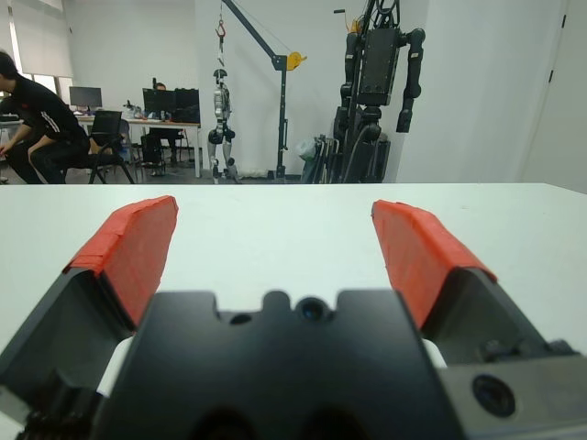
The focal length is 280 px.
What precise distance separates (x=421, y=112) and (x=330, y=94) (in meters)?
1.066

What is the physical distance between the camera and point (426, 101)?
278.8 centimetres

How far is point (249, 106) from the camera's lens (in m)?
3.464

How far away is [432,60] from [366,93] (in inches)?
56.50

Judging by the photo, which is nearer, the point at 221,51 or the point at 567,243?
the point at 567,243

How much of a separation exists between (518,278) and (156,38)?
15.052 ft

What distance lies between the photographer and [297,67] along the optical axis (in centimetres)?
320.0

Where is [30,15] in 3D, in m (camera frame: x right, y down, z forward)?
(-3.020, -2.653, 3.217)

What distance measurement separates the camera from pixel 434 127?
2.884 m

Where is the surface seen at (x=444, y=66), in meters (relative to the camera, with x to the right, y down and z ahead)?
(1.635, -1.594, 2.657)

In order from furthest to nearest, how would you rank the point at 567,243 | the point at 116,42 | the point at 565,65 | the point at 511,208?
the point at 116,42, the point at 565,65, the point at 511,208, the point at 567,243

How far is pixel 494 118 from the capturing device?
110.61 inches

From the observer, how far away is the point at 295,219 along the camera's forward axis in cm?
46.5

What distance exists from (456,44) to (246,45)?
2.175 metres

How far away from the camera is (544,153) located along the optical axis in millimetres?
2705

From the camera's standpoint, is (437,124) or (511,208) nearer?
(511,208)

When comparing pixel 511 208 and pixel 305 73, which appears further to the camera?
pixel 305 73

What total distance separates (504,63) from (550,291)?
3449 mm

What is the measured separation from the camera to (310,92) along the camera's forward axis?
334.1cm

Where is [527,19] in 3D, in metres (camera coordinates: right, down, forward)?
(2.361, -1.978, 2.446)

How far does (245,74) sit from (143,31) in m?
1.584

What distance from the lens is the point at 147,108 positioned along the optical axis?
12.117 feet

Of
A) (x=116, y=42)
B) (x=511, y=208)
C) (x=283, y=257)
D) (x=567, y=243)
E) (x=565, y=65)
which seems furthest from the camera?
(x=116, y=42)
